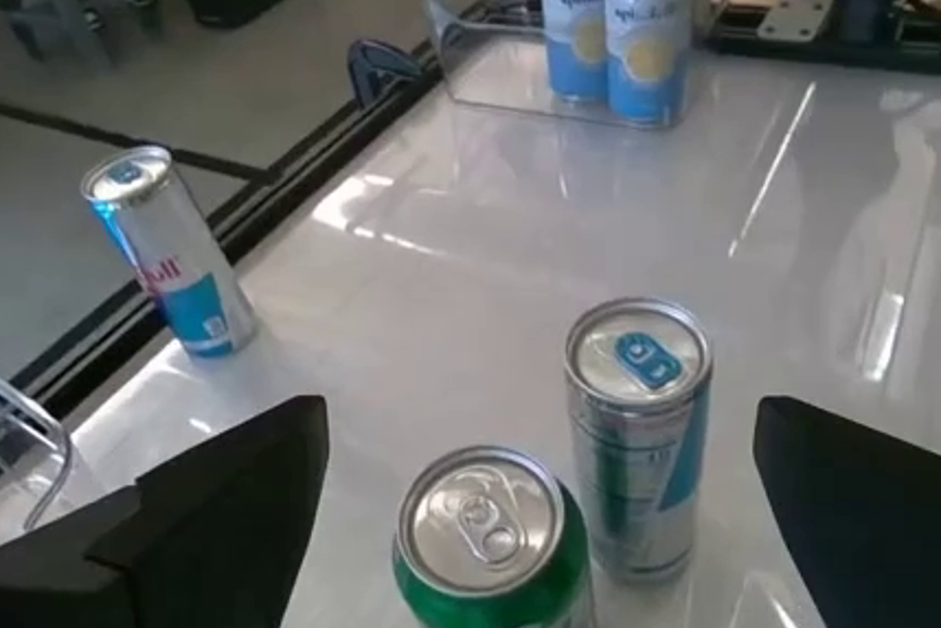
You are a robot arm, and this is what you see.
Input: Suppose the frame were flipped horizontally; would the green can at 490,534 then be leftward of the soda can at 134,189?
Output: yes
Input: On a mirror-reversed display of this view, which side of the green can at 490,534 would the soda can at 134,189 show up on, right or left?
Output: right
